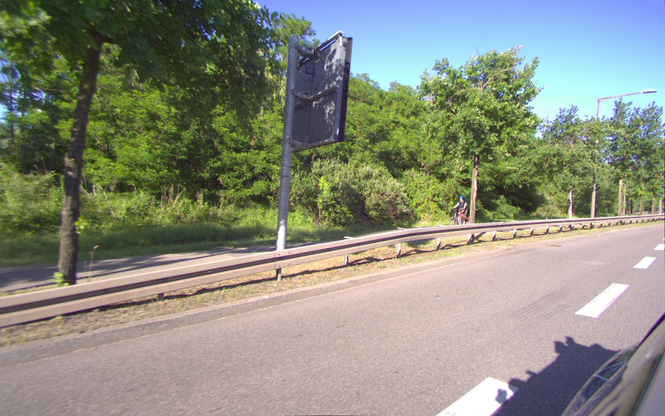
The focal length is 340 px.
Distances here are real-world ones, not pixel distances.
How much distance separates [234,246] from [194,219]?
17.1ft

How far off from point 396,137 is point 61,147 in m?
21.7

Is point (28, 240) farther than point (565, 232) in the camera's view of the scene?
No

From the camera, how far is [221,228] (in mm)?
11078

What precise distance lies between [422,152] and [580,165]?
8.90m

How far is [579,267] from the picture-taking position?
845cm

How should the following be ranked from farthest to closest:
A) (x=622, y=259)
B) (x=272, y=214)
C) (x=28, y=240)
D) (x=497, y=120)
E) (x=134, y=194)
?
(x=272, y=214) > (x=134, y=194) > (x=497, y=120) > (x=622, y=259) > (x=28, y=240)

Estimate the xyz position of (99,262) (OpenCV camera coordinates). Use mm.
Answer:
(-4698, 1164, 7079)

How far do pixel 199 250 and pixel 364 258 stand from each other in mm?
4337

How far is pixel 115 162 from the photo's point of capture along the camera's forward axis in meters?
12.4

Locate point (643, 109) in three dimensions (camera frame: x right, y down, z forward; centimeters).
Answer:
(2487, -715, 2708)

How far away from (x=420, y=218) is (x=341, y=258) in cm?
1365

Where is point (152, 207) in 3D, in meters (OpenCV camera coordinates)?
(-6.97, 0.14, 13.62)

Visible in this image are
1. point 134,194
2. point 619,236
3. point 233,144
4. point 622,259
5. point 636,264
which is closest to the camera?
point 636,264

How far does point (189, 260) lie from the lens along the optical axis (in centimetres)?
770

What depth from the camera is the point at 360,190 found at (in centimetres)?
1626

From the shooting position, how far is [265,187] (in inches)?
703

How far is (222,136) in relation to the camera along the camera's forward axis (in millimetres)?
14704

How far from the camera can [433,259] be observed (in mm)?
8720

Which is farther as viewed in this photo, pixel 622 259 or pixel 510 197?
pixel 510 197

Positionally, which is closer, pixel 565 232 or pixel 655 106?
pixel 565 232

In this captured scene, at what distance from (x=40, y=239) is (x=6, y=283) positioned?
3413 mm

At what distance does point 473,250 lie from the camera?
10281 millimetres
